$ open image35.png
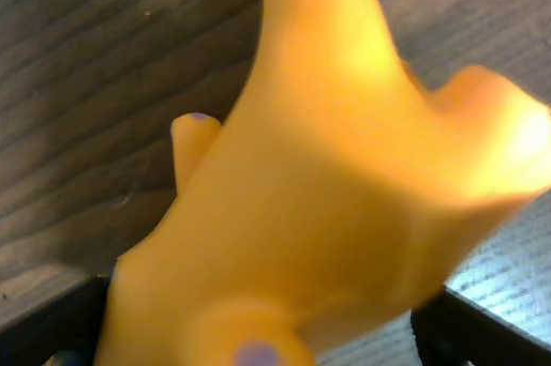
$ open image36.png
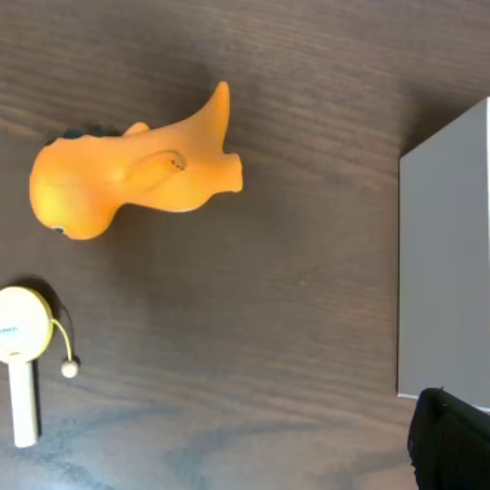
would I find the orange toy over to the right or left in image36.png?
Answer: left
